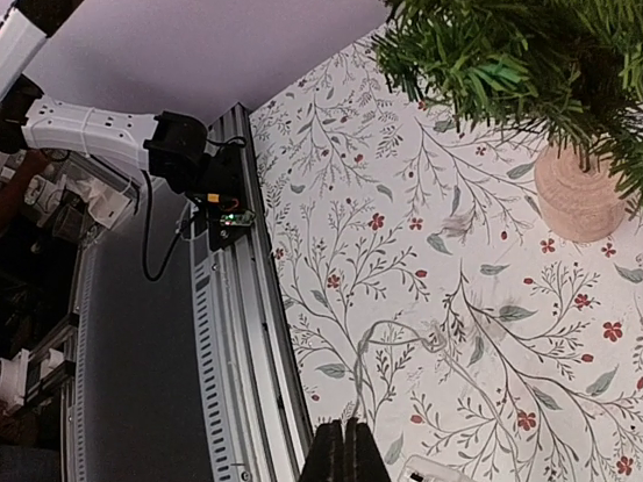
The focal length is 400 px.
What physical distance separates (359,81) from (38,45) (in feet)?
1.395

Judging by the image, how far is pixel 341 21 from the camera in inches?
24.63

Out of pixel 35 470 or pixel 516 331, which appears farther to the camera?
pixel 35 470

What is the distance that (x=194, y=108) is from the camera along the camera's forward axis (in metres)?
0.696

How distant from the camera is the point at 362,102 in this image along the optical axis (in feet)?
1.691

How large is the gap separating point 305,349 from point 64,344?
2.156ft

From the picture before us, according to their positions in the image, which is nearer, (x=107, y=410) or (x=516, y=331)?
(x=516, y=331)

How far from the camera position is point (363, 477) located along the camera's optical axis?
67 millimetres

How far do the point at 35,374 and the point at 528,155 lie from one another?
3.447 ft

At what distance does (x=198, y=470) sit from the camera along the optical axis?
1.298 ft

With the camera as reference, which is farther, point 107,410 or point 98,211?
point 98,211

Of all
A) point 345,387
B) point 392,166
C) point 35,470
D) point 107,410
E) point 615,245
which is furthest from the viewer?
point 35,470

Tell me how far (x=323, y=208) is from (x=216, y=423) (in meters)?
0.282

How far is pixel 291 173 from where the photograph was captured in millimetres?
530

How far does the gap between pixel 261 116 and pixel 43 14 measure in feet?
1.348

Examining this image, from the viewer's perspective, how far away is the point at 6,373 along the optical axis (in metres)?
0.725

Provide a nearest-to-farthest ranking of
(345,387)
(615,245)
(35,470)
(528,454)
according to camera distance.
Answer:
(528,454) → (615,245) → (345,387) → (35,470)

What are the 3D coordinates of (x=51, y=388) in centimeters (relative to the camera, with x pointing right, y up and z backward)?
(-58.5, -31.8, -68.1)

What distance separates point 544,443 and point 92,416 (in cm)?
66.9

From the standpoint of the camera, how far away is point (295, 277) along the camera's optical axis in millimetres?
444

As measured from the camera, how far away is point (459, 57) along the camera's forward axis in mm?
112

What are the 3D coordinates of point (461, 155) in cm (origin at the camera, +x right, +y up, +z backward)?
(14.6, 9.0, -39.1)

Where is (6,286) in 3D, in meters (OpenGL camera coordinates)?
(-2.706, -0.395, -2.650)
